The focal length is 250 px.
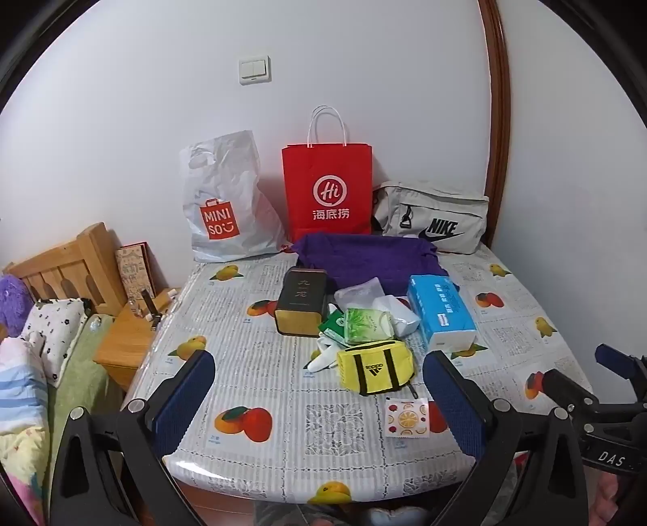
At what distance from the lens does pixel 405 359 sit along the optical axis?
0.34 m

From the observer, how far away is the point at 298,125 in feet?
1.98

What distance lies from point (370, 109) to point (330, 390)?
71.2cm

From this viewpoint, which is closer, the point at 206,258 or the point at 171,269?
the point at 206,258

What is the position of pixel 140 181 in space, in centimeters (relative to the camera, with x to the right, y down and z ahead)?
(-59.9, -33.3, 62.6)

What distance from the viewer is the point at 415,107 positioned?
58.0 centimetres

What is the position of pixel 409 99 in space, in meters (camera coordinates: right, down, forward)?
(0.270, -0.546, 0.565)

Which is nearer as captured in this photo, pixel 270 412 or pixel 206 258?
pixel 270 412

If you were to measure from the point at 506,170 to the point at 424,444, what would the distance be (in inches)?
35.02

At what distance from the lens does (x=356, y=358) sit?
0.34 metres

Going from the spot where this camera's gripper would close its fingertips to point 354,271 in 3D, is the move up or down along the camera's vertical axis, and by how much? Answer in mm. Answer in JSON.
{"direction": "up", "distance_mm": 57}

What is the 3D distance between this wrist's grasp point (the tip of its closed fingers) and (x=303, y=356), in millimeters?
278

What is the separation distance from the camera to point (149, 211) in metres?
0.69

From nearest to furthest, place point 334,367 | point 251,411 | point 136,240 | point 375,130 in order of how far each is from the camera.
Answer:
point 251,411
point 334,367
point 375,130
point 136,240

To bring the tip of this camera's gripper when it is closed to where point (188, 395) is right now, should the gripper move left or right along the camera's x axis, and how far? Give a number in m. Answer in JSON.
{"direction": "left", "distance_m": 0.050}

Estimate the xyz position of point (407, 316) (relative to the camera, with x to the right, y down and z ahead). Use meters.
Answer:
(0.150, 0.060, 0.405)

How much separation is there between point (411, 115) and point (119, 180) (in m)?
0.99

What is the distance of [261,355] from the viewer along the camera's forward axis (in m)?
0.40

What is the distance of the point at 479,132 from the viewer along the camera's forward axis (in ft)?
2.01

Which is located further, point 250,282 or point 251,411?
point 250,282

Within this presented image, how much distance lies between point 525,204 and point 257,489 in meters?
0.98

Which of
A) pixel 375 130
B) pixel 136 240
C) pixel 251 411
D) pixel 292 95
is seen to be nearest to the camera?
pixel 251 411

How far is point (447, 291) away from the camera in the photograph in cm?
41.7

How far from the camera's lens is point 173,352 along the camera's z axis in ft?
1.27

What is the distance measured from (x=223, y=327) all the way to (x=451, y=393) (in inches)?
17.28

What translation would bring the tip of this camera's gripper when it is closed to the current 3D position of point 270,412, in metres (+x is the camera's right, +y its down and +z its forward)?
(-0.069, 0.148, 0.179)

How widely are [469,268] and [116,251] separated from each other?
119.4 cm
